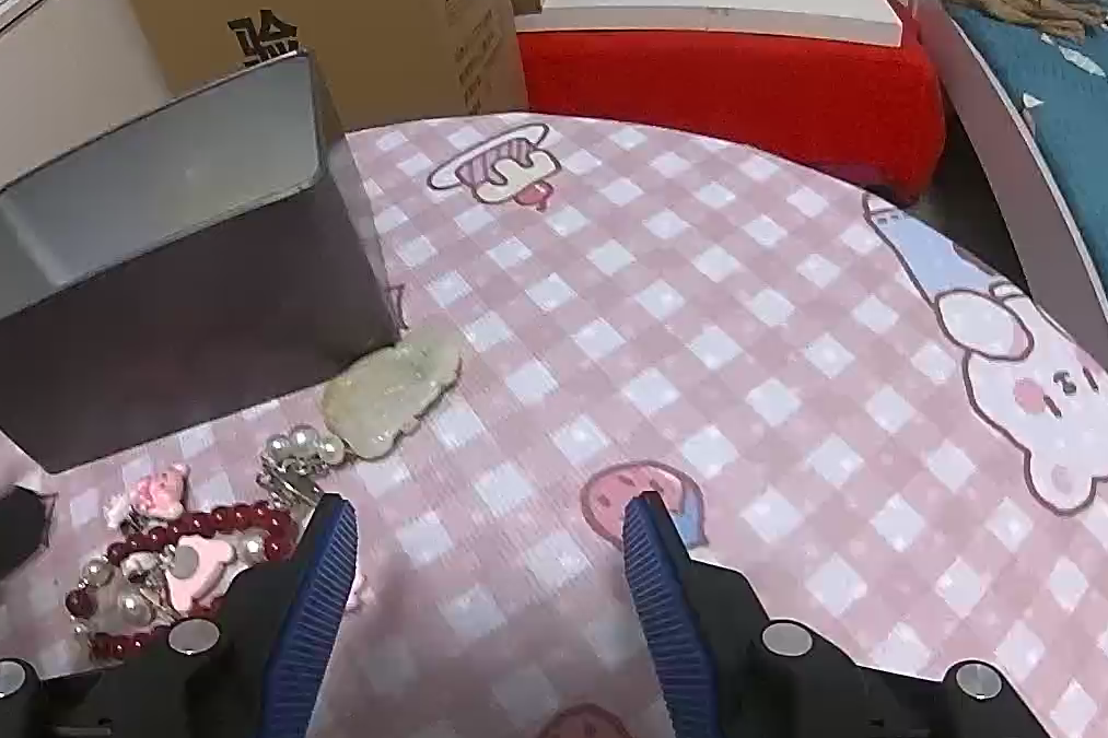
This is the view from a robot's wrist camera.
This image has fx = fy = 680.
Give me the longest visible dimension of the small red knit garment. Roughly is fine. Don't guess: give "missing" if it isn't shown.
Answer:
missing
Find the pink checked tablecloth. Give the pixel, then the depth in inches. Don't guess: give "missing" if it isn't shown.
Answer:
(764, 305), 8 in
